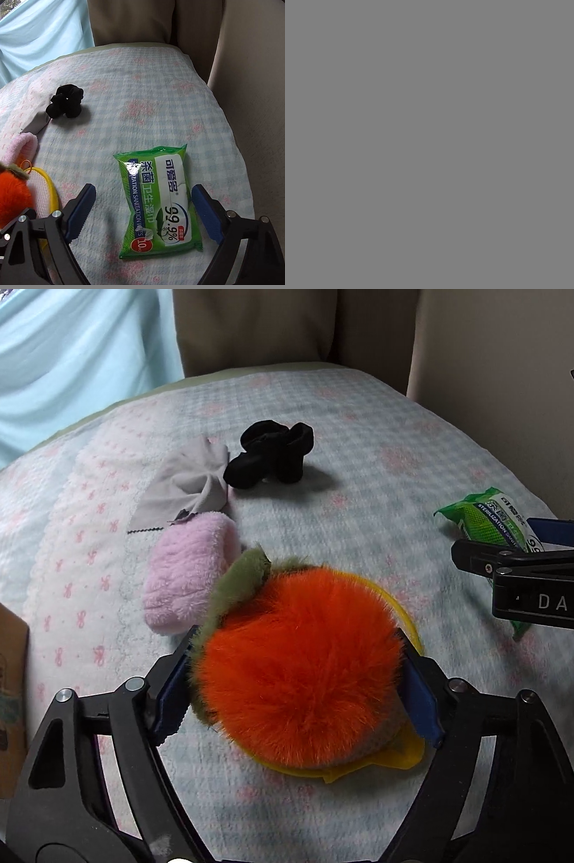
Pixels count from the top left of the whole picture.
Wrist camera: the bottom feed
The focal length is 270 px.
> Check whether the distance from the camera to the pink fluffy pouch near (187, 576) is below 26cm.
Yes.
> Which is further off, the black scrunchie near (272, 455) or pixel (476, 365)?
Pixel (476, 365).
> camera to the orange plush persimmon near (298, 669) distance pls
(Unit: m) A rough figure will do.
Approximately 0.07m.
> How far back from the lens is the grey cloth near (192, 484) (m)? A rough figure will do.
Approximately 0.22m.
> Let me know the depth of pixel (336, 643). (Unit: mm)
Approximately 74mm.
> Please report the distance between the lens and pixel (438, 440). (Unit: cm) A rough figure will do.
Approximately 25cm.
